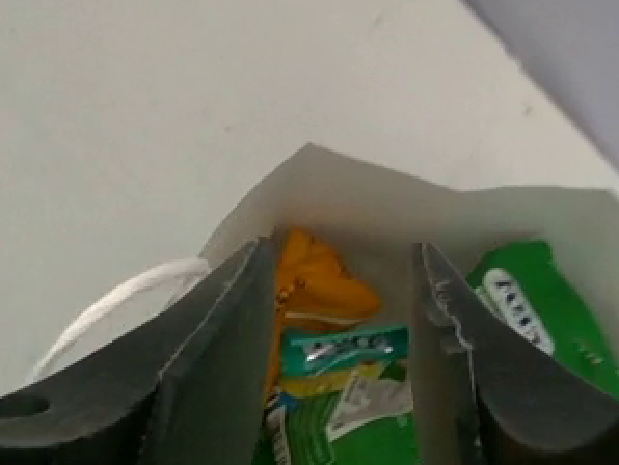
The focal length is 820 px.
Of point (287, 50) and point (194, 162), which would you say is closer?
point (194, 162)

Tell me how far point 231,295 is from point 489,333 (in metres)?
0.037

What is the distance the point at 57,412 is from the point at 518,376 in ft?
0.150

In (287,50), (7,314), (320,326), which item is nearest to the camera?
(320,326)

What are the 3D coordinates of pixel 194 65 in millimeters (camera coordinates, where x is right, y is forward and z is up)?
(-81, 579, 119)

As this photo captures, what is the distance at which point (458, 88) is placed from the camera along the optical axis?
23.82 inches

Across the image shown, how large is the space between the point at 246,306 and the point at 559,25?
1.701ft

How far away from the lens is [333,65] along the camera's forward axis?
1.954 feet

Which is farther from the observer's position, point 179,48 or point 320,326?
point 179,48

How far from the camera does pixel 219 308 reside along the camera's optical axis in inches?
4.36

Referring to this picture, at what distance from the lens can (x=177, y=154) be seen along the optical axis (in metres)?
0.556

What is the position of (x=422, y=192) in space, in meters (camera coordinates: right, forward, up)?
(0.046, 0.327, 0.017)

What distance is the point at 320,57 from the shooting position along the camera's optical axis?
0.596 meters

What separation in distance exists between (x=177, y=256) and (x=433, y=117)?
0.211 meters

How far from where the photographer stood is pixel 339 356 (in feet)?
1.074

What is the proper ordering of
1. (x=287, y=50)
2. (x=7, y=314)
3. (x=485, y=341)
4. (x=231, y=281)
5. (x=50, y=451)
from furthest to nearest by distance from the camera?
1. (x=287, y=50)
2. (x=7, y=314)
3. (x=231, y=281)
4. (x=485, y=341)
5. (x=50, y=451)

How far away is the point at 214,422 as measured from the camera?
3.88 inches

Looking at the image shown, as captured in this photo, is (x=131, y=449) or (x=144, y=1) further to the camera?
(x=144, y=1)

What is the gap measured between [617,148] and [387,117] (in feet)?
0.587

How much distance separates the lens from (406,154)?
1.905 ft

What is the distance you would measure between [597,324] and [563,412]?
26.2 cm

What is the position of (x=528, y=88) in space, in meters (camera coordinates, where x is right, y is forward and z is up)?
(0.171, 0.615, 0.112)

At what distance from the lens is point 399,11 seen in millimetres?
620
